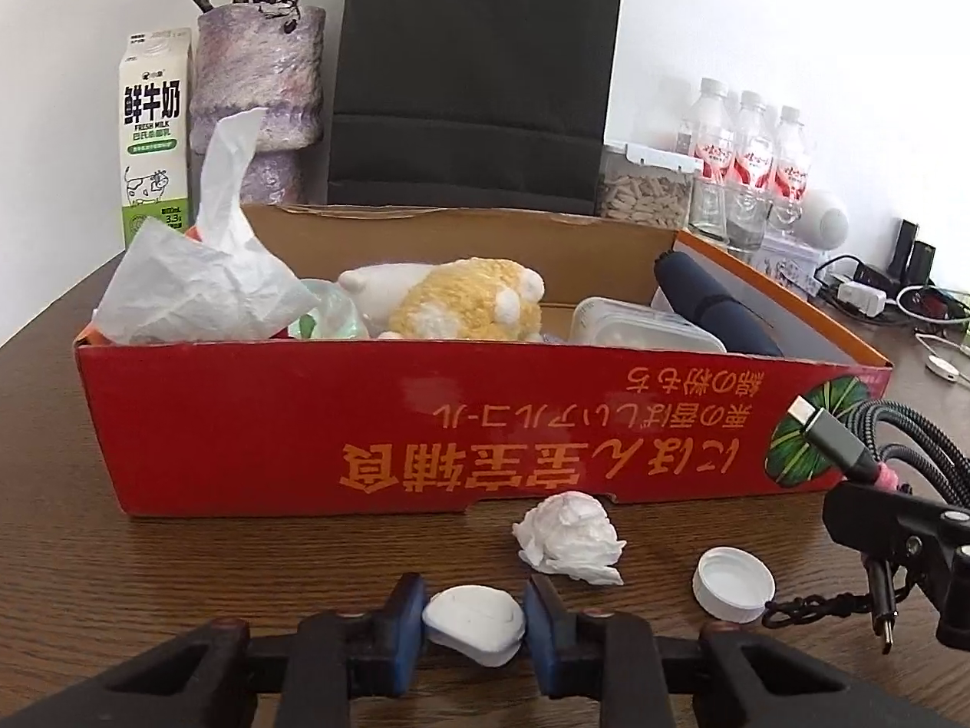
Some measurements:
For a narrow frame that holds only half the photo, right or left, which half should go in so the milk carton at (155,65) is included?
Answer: Left
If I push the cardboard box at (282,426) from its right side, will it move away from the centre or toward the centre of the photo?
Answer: Away from the centre
